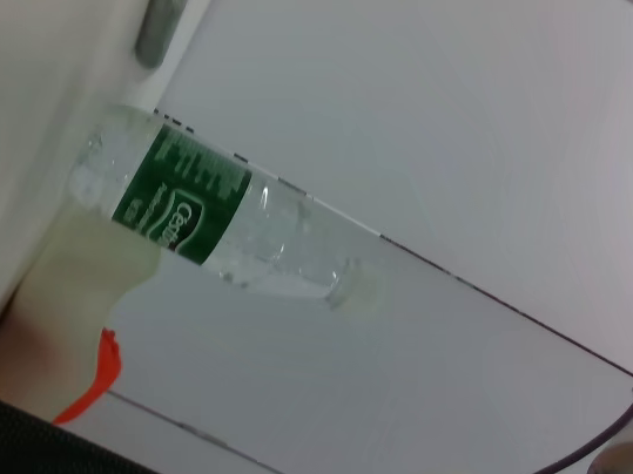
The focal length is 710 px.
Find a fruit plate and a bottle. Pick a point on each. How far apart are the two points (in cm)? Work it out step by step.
Fruit plate: pixel (83, 271), depth ~ 38.4 cm
Bottle: pixel (216, 224), depth ~ 35.7 cm
Difference in the image plane ~ 7.8 cm
Depth difference = 38.4 - 35.7 = 2.7 cm
Distance = sqrt(difference in the image plane**2 + depth difference**2) = sqrt(7.8**2 + 2.7**2) = 8.3 cm
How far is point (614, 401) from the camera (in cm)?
96.8
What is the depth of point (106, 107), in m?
0.356
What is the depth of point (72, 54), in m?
0.212
